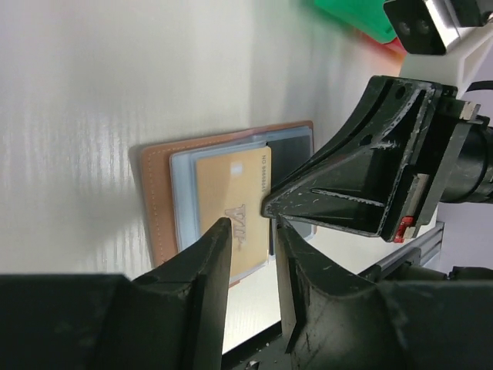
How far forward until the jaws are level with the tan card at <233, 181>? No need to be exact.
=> 4 cm
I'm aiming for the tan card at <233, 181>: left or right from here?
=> left
